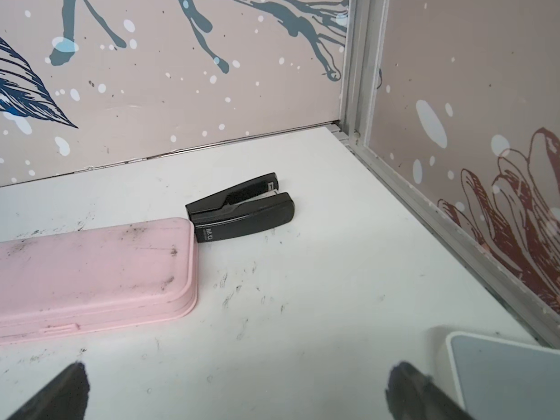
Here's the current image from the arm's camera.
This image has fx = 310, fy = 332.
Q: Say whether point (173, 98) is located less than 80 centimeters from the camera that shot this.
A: yes
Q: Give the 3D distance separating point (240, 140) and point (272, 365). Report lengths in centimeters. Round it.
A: 36
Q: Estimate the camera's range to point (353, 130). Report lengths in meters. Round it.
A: 0.52
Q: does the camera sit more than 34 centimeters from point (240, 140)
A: yes
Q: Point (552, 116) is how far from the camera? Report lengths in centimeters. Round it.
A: 26
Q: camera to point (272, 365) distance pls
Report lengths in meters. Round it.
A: 0.21
